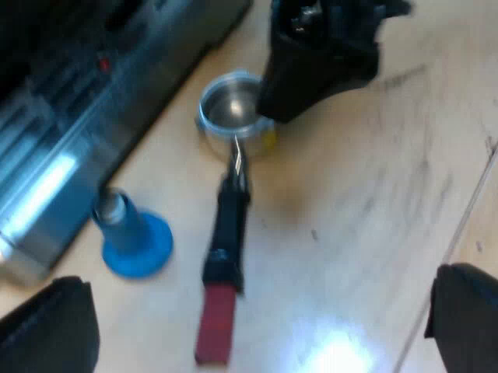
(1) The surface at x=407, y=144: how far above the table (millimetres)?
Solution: Its height is 0 mm.
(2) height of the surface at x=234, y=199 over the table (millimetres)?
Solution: Its height is 24 mm.
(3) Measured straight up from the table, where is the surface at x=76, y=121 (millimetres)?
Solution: It's 56 mm up.
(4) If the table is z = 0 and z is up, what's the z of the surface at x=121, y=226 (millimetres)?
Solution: Its height is 64 mm.
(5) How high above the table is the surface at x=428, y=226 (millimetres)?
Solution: Its height is 0 mm.
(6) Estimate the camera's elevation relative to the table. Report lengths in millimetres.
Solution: It's 329 mm up.
